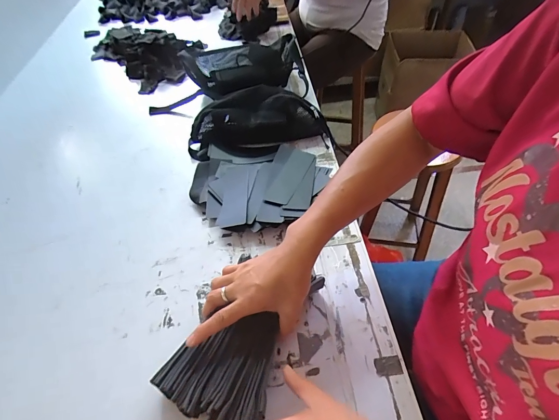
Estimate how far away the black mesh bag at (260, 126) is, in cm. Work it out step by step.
Endpoints: (188, 147), (323, 117)
Real size ≈ 29.2 cm
Size in pixels = sqrt((323 - 188)^2 + (147 - 117)^2) = 138 px
Focal length ≈ 320 px
Depth = focal length * real size / size in pixels = 320 * 29.2 / 138 = 67.7 cm
